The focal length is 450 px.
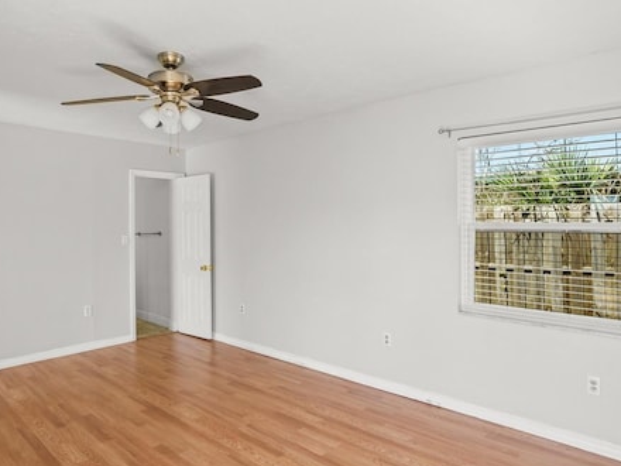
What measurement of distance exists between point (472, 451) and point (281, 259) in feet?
8.36

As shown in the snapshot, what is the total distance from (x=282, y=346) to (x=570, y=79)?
3441mm

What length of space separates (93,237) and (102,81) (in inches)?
93.8

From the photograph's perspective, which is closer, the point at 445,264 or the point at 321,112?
the point at 445,264

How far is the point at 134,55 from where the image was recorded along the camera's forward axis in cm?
268

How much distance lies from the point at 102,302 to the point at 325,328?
2.65m

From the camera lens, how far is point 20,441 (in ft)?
9.28

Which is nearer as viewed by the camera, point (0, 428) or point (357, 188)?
point (0, 428)

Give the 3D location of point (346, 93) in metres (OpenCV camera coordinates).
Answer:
(0.28, -1.13, 3.65)

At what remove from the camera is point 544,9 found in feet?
7.58

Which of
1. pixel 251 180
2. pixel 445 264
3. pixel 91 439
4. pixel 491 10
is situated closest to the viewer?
pixel 491 10

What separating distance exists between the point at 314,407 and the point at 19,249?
11.0ft

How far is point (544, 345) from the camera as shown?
3111 mm

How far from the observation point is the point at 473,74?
3.23m

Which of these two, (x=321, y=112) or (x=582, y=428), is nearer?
(x=582, y=428)

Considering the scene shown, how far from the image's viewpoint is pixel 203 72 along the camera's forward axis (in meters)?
3.00

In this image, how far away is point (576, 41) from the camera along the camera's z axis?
8.86 feet

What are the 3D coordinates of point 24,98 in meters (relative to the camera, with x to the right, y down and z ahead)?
(-2.33, -1.10, 3.49)

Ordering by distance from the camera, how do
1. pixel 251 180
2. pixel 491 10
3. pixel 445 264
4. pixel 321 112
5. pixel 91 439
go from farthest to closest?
pixel 251 180 > pixel 321 112 > pixel 445 264 > pixel 91 439 > pixel 491 10

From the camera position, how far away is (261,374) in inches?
167

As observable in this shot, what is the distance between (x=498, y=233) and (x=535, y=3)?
1.66m

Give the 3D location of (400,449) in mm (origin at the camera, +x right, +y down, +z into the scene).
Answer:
(563, 1378, 2876)

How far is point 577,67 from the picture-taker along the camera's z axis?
296 centimetres
